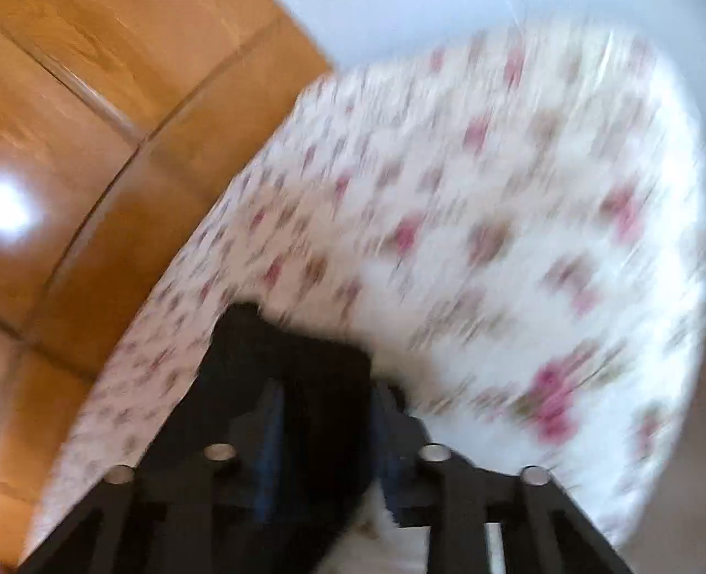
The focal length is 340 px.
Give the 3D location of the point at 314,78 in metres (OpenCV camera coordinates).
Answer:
(-0.067, -0.416, 0.582)

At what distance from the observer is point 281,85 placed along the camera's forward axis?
0.546m

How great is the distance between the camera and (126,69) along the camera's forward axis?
36.3 centimetres

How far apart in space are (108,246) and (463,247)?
0.511 m

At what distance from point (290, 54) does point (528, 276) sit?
624 mm

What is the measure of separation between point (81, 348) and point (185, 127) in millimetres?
410

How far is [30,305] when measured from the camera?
35.3 centimetres

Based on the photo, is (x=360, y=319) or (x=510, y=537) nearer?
(x=510, y=537)

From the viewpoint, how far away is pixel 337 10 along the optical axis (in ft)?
1.492

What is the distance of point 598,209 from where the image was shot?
0.137 m

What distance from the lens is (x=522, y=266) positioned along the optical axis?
0.485ft

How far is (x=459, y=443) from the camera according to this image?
0.395 ft

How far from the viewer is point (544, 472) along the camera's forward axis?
2.55 inches

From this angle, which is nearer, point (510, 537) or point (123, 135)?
point (510, 537)

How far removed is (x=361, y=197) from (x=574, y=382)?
0.207 m

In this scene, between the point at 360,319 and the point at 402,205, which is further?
the point at 402,205

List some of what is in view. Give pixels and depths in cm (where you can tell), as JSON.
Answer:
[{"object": "headboard", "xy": [22, 133]}, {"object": "sheet", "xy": [520, 222], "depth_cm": 16.1}, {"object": "pants", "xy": [293, 349]}]

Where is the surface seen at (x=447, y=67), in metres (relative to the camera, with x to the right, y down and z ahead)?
(0.110, -0.240, 0.307)
